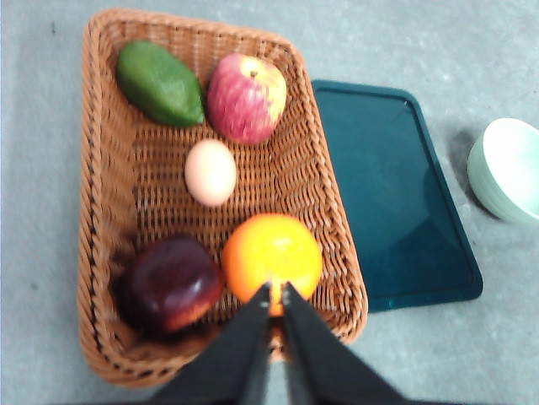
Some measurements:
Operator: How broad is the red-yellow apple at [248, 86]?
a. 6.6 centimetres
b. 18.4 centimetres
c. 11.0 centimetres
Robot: a
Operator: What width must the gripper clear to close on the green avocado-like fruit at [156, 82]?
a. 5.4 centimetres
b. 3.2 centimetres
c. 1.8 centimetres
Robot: a
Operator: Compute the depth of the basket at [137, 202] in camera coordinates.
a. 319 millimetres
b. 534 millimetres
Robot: a
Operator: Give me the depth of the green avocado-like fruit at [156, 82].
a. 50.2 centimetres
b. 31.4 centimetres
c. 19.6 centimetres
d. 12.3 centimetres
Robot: b
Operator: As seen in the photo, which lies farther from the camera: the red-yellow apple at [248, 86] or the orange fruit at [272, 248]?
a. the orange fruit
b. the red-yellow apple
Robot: b
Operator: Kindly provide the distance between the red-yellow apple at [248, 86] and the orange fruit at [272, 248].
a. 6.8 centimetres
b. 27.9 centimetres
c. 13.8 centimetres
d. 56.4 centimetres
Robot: c
